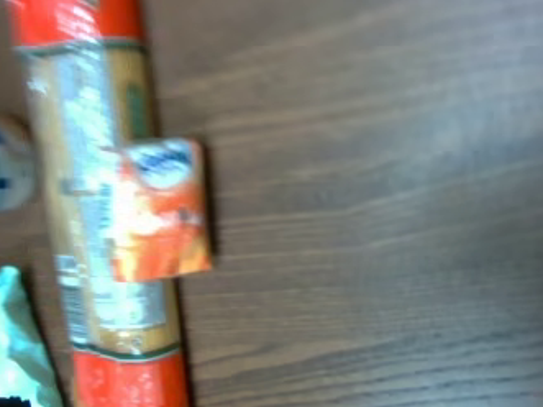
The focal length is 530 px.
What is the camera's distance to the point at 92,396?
342 millimetres

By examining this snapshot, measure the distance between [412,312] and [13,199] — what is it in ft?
0.88

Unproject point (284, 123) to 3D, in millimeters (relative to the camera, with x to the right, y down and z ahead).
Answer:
(7, -42, 287)

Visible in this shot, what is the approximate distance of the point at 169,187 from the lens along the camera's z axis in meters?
0.28

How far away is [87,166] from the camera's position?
30.4cm

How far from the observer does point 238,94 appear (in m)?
0.30

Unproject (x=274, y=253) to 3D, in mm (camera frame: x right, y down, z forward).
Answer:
(2, 29, 301)

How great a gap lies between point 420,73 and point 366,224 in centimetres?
7.8

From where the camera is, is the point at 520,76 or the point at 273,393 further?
the point at 273,393

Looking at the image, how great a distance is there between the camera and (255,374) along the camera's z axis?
1.046 feet

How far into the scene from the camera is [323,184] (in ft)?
0.93

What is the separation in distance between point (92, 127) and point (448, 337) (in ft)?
0.73

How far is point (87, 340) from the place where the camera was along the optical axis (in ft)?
1.09

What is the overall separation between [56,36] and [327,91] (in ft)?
0.49

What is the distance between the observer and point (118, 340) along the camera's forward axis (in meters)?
0.32

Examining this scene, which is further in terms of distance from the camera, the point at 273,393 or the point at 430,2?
the point at 273,393

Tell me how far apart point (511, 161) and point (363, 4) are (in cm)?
10.2

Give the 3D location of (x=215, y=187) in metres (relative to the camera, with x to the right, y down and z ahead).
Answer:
(-0.032, -0.009, 0.312)

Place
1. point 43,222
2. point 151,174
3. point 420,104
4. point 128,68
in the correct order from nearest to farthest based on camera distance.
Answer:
point 420,104, point 151,174, point 128,68, point 43,222

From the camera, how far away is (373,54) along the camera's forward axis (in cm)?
26.2

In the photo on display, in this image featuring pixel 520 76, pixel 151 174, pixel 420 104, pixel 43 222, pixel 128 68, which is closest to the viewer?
pixel 520 76

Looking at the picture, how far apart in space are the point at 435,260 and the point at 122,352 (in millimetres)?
189

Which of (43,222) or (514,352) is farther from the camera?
(43,222)
